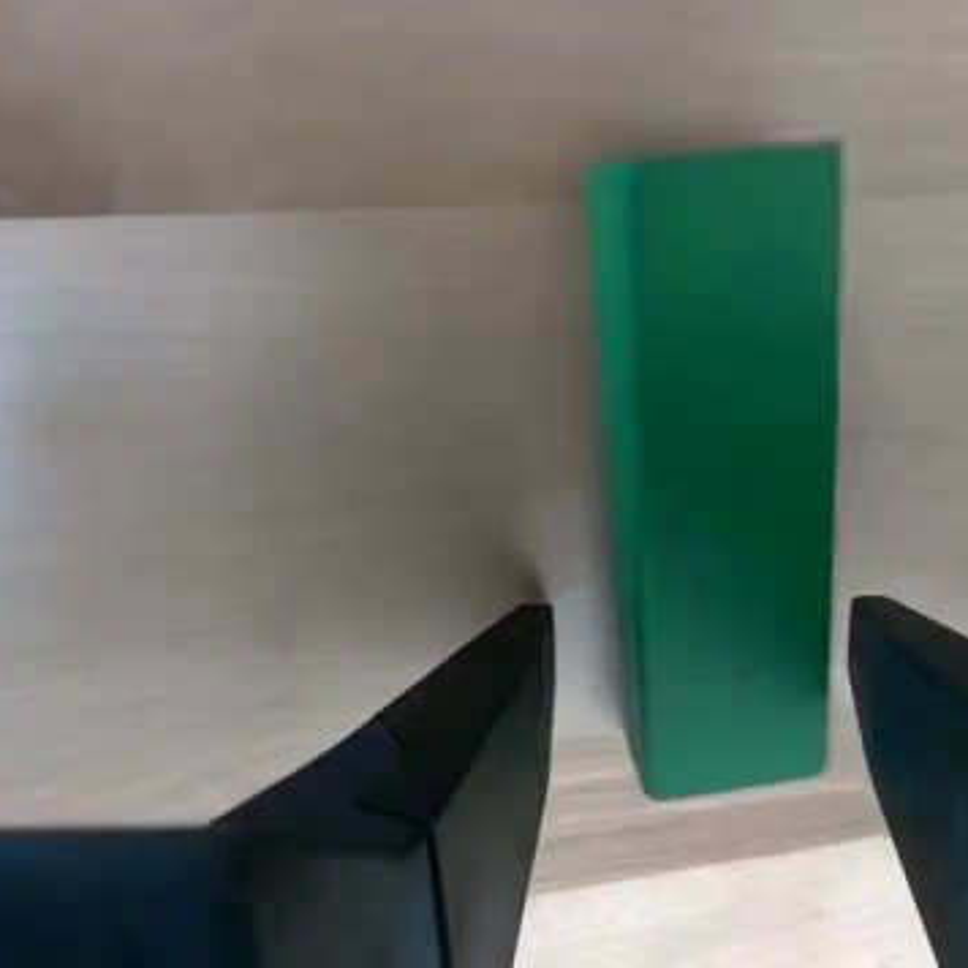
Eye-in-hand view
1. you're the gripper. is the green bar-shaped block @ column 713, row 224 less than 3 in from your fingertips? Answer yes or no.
yes
